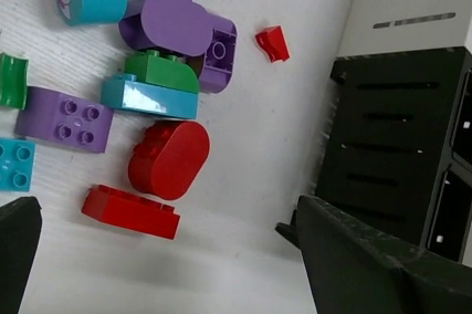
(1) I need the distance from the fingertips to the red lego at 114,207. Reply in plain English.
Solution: About 14.5 centimetres straight-line.
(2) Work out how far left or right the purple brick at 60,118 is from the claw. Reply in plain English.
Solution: Probably 7.0 centimetres to the left.
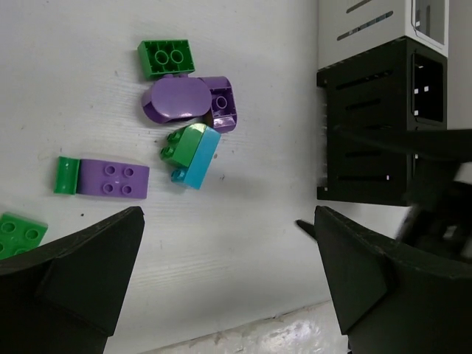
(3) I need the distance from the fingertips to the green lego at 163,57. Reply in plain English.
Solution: About 20.1 centimetres straight-line.
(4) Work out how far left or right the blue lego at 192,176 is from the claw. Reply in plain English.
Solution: Probably 3.8 centimetres to the left.
